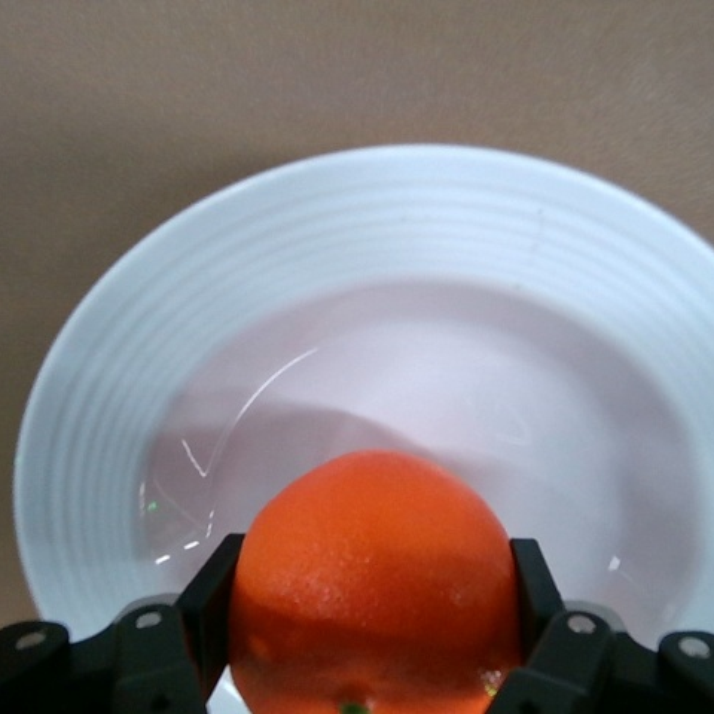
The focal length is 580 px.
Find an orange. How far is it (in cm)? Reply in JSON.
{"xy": [372, 582], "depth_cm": 11.8}
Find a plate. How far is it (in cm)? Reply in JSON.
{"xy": [429, 225], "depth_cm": 14.2}
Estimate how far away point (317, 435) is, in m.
0.171
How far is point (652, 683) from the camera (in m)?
0.102
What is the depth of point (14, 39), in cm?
14.4
